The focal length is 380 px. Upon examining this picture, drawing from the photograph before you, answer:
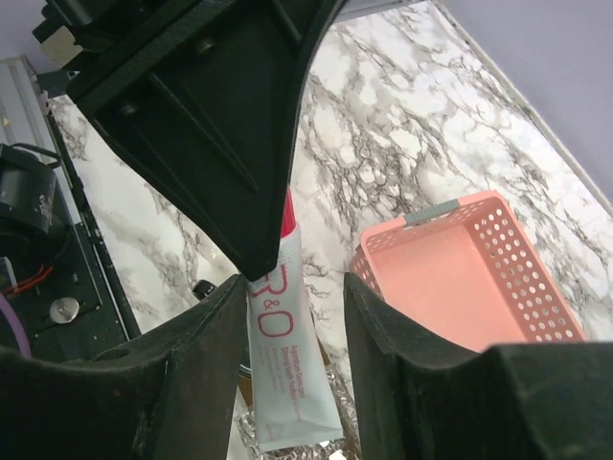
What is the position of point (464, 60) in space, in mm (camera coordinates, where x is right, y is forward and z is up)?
(286, 689, 318)

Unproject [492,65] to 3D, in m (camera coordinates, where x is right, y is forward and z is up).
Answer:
(0.344, 0.698, 0.314)

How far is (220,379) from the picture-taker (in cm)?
10.6

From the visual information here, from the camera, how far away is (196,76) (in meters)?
0.11

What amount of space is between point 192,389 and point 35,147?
0.53m

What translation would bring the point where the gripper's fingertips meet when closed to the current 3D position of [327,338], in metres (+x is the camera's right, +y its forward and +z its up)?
(0.027, 0.308, -0.109)

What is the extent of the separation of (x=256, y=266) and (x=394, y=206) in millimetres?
430

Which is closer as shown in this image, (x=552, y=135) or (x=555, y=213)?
(x=555, y=213)

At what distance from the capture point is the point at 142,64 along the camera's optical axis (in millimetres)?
96

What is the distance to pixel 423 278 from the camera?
0.51 metres

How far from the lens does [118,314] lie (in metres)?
0.43

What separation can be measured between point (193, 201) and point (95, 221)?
40.4 cm

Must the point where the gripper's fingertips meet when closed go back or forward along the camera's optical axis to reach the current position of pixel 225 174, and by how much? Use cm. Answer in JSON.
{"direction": "back", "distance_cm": 2.5}

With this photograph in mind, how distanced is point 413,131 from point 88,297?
513 mm

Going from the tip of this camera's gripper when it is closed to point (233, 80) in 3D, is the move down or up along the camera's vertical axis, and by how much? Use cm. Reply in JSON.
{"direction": "up", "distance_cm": 6.5}

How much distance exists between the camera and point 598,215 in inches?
23.78

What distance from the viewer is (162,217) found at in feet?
1.57

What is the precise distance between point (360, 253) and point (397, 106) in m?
0.31

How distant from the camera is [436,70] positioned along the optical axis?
666 millimetres

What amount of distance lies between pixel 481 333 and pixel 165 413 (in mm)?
501

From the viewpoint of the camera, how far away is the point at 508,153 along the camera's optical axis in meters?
0.62

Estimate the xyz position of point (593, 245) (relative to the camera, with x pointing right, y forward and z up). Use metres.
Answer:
(0.443, 0.579, -0.021)

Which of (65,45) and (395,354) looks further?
(65,45)

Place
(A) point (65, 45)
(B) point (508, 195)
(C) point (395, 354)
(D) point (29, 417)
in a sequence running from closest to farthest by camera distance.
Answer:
(D) point (29, 417)
(C) point (395, 354)
(A) point (65, 45)
(B) point (508, 195)

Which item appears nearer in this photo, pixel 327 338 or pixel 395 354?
pixel 395 354

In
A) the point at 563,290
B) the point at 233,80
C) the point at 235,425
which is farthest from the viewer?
the point at 563,290

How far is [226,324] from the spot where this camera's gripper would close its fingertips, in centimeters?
4.2
